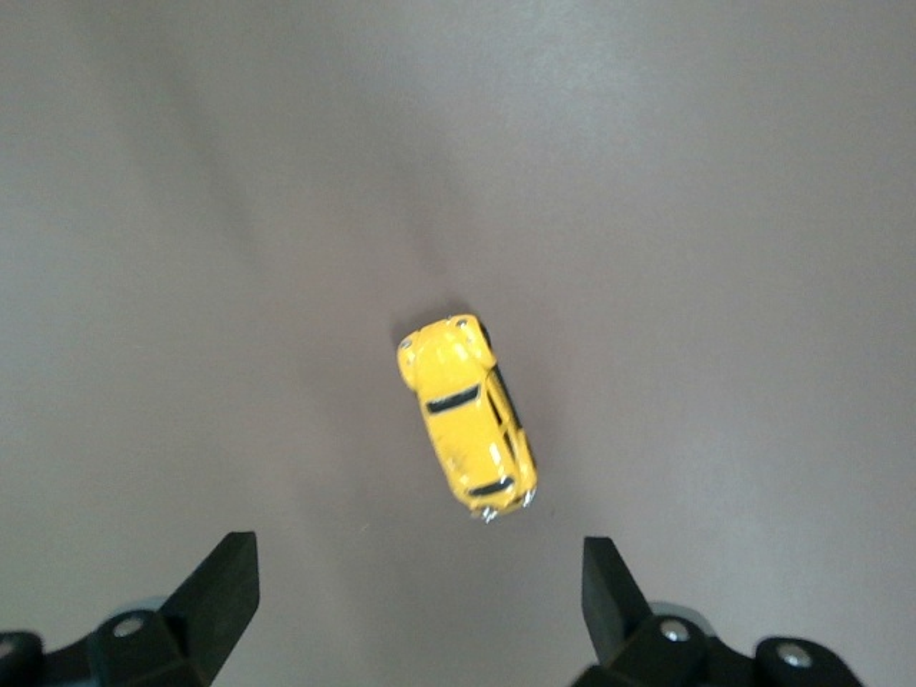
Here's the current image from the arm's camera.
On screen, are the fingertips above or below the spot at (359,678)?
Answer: Above.
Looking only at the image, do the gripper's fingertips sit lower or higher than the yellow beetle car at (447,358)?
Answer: Lower.
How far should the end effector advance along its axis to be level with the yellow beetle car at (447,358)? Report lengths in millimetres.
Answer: 113
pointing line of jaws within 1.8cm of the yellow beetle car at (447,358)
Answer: Nope.
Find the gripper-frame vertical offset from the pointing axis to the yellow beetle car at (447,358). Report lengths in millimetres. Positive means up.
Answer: 41
